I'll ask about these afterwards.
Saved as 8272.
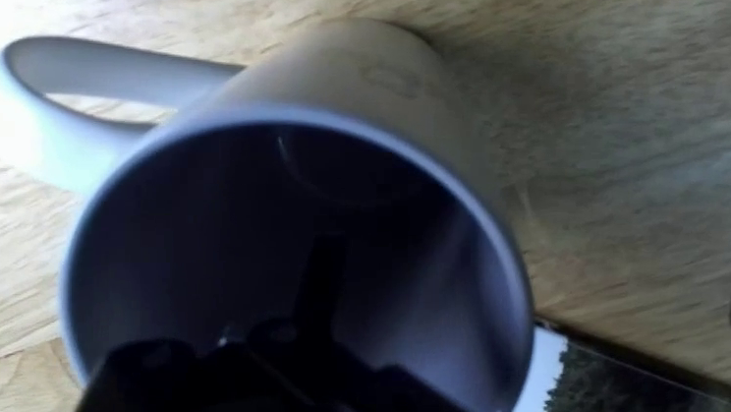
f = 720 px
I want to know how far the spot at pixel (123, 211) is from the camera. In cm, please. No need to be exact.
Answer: roughly 14 cm
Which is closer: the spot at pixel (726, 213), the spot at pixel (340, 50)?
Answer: the spot at pixel (340, 50)
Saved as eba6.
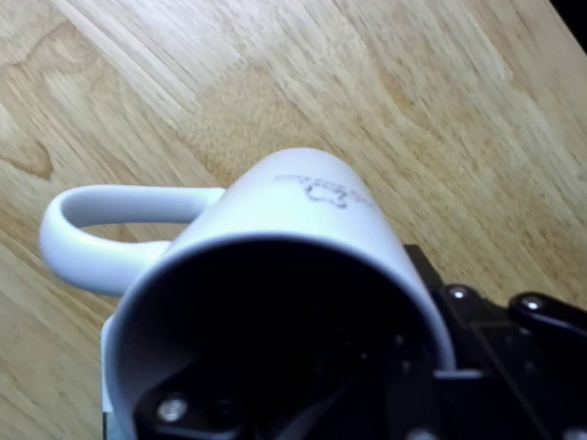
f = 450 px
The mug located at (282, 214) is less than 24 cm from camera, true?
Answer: yes
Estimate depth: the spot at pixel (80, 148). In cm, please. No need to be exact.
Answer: roughly 23 cm
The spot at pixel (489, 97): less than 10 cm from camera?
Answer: no
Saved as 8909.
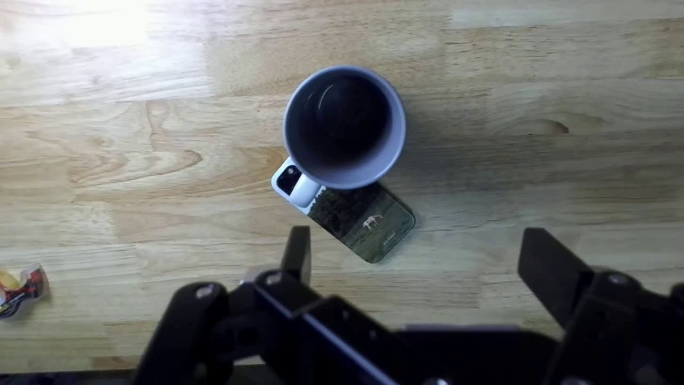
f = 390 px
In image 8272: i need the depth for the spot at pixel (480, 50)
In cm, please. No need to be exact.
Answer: roughly 23 cm
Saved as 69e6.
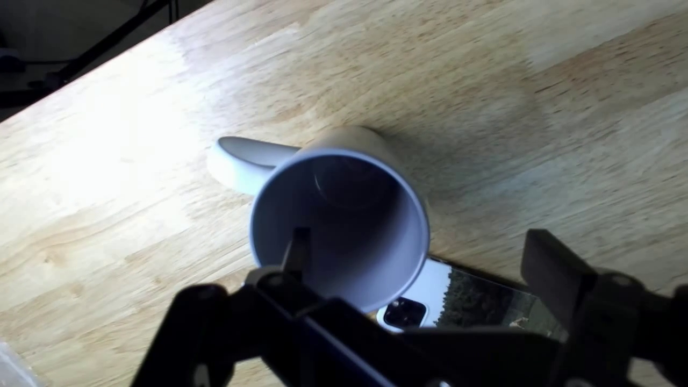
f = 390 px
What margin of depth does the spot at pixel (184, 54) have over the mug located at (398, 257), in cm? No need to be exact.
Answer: roughly 7 cm
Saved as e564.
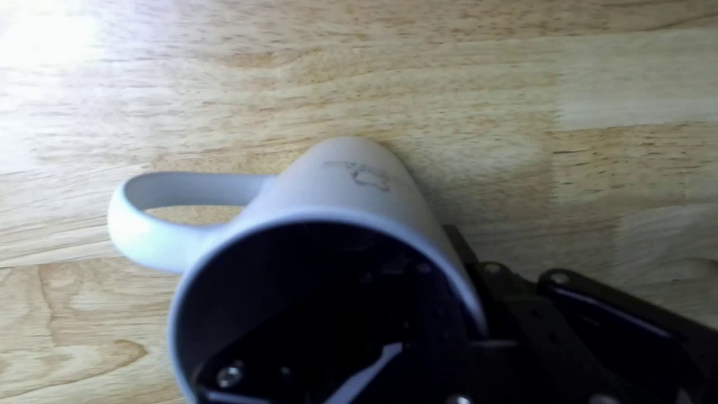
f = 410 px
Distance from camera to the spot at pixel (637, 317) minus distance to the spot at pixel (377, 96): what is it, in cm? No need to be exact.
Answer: roughly -12 cm
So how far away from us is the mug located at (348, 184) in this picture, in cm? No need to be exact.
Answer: roughly 11 cm
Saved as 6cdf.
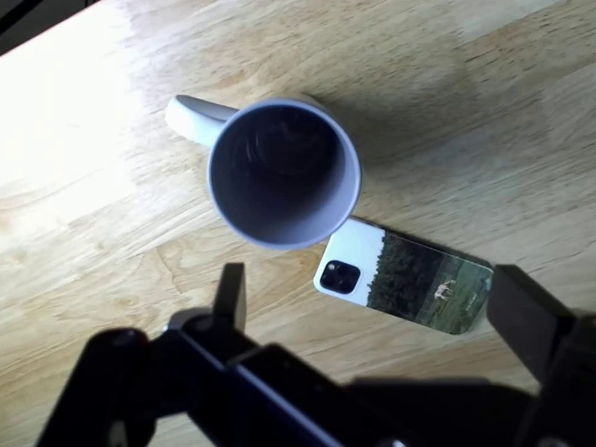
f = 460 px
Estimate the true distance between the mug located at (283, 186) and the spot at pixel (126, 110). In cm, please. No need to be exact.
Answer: roughly 14 cm
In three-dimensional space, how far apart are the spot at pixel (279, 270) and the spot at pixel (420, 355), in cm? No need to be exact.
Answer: roughly 16 cm
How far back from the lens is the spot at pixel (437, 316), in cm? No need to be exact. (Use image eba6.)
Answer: roughly 10 cm
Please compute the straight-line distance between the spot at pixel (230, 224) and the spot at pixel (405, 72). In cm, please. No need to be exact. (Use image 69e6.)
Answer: roughly 18 cm
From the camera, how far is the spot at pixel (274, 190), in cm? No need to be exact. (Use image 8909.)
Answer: roughly 42 cm
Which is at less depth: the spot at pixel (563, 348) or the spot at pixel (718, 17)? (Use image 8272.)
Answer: the spot at pixel (718, 17)
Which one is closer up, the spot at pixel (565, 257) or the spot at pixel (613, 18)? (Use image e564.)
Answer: the spot at pixel (613, 18)
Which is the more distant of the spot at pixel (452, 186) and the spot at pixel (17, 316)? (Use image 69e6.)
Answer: the spot at pixel (17, 316)
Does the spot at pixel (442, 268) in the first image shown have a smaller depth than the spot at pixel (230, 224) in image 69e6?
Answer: yes
